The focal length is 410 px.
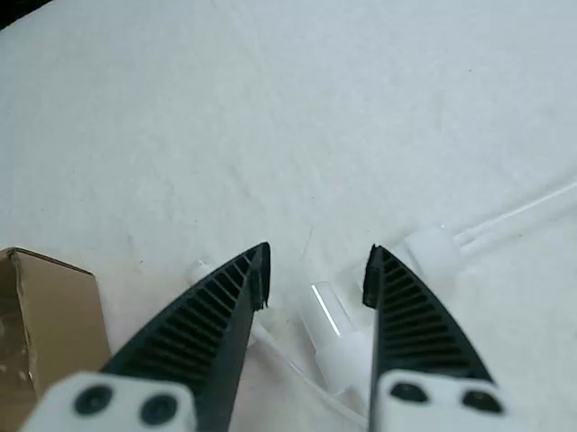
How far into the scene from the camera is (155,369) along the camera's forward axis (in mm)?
84

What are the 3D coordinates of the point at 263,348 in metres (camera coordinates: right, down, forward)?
(-0.009, 0.064, 0.190)

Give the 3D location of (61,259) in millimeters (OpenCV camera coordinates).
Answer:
(-128, 28, 236)

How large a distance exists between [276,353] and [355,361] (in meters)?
0.040

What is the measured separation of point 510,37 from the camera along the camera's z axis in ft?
0.754

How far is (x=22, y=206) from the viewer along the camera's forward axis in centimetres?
26.0

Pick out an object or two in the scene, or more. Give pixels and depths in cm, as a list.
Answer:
- cardboard box (45,307): 16.9 cm

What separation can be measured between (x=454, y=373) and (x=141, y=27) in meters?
0.309

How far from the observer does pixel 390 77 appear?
23.5 cm

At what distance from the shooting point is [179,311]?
0.104m

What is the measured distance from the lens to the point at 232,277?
4.85 inches

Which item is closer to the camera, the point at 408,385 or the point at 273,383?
the point at 408,385

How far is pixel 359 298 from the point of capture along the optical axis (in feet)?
0.623

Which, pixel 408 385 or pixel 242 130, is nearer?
pixel 408 385

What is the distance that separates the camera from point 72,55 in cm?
30.9

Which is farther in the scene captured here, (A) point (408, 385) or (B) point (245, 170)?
(B) point (245, 170)

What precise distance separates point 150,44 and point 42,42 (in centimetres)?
10.3

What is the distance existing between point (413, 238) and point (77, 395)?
15.2 centimetres
